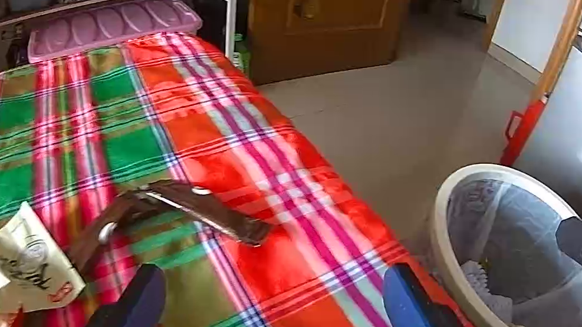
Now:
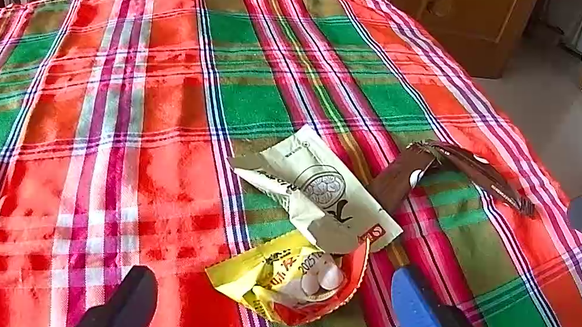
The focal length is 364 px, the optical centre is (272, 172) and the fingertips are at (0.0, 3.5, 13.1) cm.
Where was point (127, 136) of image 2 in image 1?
out of view
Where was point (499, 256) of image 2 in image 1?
[211, 294]
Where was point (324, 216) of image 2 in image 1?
[9, 283]
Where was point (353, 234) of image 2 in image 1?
[44, 293]
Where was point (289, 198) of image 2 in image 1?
out of view
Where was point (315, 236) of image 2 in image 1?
out of view
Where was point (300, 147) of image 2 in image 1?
[20, 222]
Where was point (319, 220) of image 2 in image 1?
[5, 286]
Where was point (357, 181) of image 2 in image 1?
[55, 245]
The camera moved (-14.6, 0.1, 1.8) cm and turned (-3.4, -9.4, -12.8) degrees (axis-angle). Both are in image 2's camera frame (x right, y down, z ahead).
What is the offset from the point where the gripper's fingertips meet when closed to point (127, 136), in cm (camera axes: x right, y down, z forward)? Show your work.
Match in image 1: out of view, so can't triangulate
Estimated depth ≈ 19.7 cm
Right of the camera ≈ -8.4 cm
Down from the camera ≈ -2.1 cm
From the fingertips = (right, down, depth) - fingertips = (-8.4, -2.1, 19.7) - (0.0, 3.5, 13.1) = (-8.4, -5.6, 6.6) cm
Between the fingers? no
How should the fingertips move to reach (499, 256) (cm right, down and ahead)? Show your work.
Match in image 1: (211, 294)
Lens distortion: too large to triangulate
Estimated depth ≈ 17.7 cm
Right of the camera ≈ 13.1 cm
Down from the camera ≈ 4.8 cm
From the fingertips = (right, down, depth) - fingertips = (13.1, 4.8, 17.7) - (0.0, 3.5, 13.1) = (13.1, 1.3, 4.6) cm
Between the fingers? no
